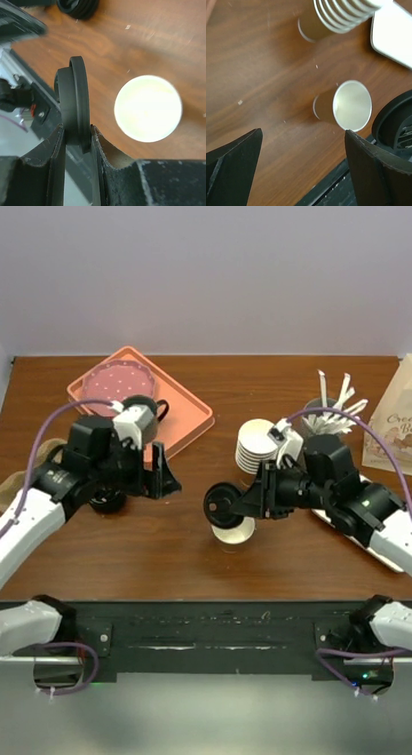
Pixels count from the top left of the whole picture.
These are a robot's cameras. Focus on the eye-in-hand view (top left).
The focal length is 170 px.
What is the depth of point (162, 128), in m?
0.211
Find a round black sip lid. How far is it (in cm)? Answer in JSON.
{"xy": [76, 99], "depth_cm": 12.1}
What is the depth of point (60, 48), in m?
0.472
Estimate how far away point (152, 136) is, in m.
0.219
